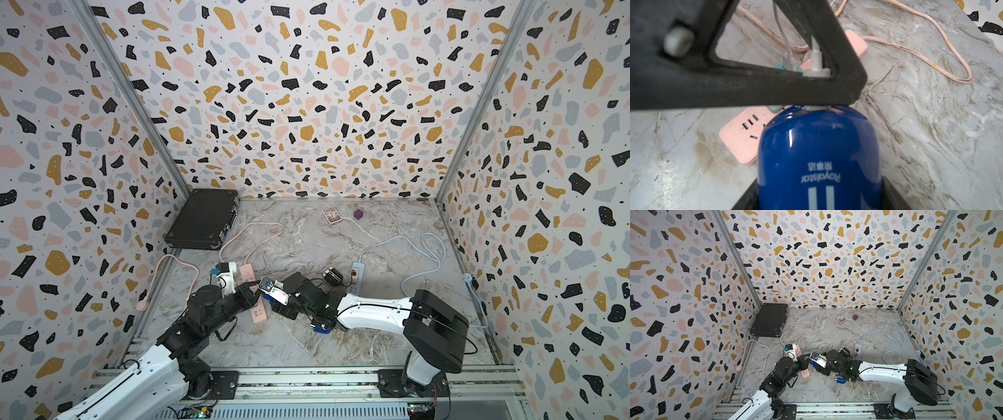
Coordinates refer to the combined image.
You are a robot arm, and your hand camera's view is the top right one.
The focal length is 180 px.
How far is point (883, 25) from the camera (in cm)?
35.6
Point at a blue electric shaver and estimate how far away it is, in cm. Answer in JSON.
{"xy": [817, 147], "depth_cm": 7.1}
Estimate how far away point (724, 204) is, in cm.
17.7
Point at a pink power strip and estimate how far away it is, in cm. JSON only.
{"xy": [741, 138], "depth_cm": 18.0}
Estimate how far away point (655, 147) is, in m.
0.184
